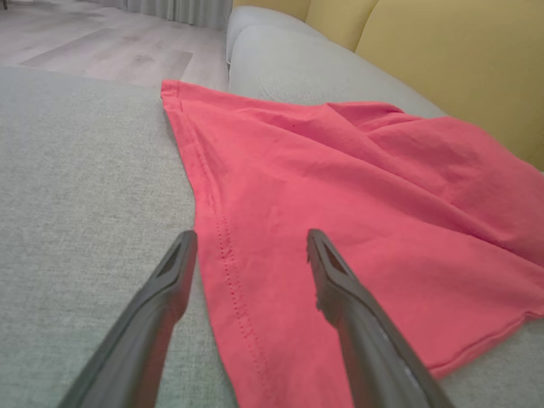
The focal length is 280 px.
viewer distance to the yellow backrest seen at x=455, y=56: 86.3 centimetres
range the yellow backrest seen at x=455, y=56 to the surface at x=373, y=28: 62.4 centimetres
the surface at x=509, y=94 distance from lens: 68.7 centimetres
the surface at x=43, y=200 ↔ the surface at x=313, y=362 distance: 16.6 centimetres
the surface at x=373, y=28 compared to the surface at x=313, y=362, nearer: the surface at x=313, y=362
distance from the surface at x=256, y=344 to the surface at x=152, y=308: 6.3 centimetres
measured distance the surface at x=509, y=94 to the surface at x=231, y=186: 81.4 centimetres
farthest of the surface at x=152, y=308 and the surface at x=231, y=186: the surface at x=231, y=186
